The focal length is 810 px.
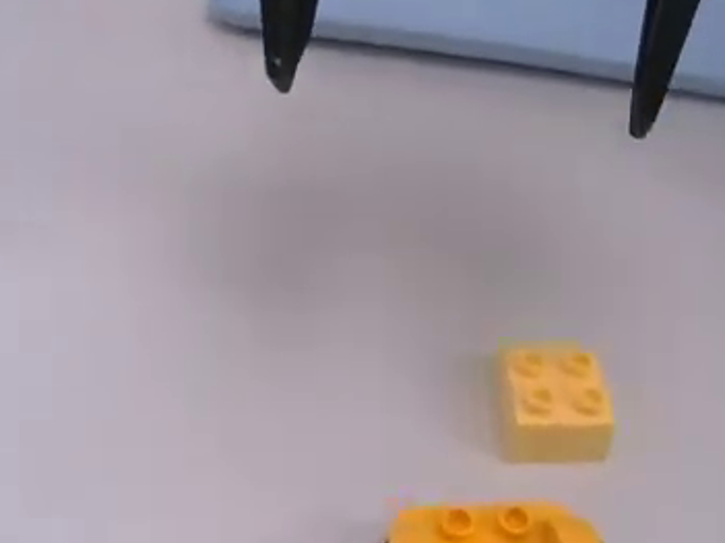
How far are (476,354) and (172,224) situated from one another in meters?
0.143

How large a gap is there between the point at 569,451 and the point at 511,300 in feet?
0.263

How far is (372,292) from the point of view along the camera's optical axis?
321mm

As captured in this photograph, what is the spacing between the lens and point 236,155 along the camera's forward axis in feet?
1.292

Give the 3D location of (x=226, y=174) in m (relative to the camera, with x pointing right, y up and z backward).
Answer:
(-0.063, 0.044, -0.381)

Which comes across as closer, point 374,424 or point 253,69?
point 374,424

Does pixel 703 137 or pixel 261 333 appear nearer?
pixel 261 333

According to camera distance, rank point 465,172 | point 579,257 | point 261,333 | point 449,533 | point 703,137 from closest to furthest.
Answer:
point 449,533, point 261,333, point 579,257, point 465,172, point 703,137

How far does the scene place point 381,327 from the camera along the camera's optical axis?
1.004 feet

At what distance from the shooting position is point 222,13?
19.49 inches

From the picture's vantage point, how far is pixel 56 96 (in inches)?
17.00

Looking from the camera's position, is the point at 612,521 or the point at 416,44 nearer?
the point at 612,521

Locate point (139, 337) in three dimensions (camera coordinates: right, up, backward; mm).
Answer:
(-81, -25, -298)

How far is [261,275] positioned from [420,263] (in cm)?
6.5

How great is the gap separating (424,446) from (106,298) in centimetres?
13.7

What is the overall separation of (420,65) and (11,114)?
0.726ft

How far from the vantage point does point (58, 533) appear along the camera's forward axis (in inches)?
9.22

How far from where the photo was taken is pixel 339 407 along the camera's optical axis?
0.275 meters

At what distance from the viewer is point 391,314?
12.27 inches

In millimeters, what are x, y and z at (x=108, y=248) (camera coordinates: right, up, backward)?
(-104, 9, -336)

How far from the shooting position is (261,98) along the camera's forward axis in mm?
439

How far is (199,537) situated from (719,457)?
17.2cm

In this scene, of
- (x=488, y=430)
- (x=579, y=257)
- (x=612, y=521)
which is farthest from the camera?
(x=579, y=257)
